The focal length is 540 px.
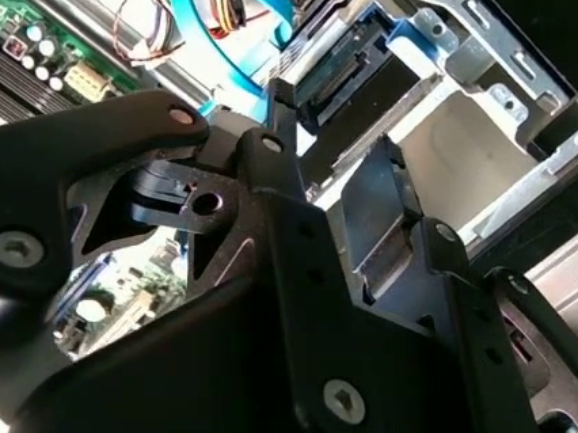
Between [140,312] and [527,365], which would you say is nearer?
[527,365]

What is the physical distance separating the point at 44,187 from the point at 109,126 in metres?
0.021

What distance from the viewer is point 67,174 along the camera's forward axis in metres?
0.080

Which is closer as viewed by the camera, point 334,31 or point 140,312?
point 334,31

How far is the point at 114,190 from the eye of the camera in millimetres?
103

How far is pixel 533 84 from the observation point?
0.160 metres

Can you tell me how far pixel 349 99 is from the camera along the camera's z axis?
0.587 ft

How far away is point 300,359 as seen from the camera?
68mm

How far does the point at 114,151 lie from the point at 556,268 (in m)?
0.405

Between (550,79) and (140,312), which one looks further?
(140,312)

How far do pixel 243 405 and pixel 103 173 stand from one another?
44 mm

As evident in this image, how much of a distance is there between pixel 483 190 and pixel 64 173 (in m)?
0.164

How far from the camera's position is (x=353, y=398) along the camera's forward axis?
0.222 feet

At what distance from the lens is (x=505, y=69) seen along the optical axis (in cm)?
17.1

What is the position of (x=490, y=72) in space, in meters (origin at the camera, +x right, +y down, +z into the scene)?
(0.067, -0.048, 0.174)

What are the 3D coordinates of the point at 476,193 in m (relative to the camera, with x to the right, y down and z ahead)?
(0.074, -0.009, 0.210)

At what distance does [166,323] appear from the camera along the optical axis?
0.239 ft
